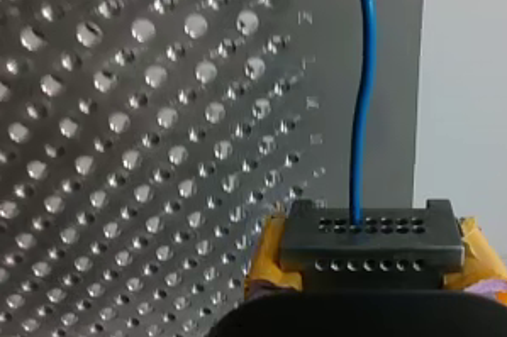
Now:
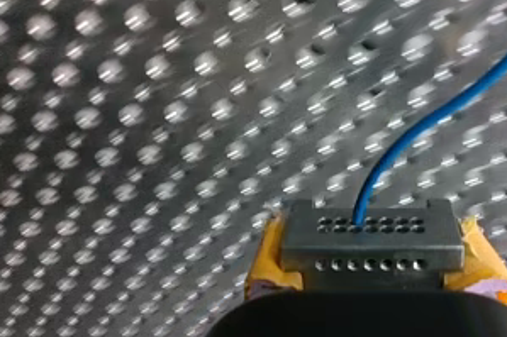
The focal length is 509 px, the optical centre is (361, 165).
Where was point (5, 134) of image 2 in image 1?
out of view
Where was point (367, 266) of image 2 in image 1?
moved
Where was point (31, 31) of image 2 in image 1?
out of view
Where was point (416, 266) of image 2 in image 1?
moved
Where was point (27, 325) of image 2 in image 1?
out of view
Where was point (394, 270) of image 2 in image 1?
moved
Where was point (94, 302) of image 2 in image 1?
out of view
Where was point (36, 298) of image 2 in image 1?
out of view
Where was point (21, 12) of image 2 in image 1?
out of view
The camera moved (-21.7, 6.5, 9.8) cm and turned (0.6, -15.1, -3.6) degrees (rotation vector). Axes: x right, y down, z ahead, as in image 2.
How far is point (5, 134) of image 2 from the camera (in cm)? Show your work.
In image 1: out of view, so can't triangulate
Depth: about 22.4 cm
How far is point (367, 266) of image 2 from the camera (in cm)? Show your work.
In image 1: it moved, so can't triangulate
Depth: about 11.7 cm
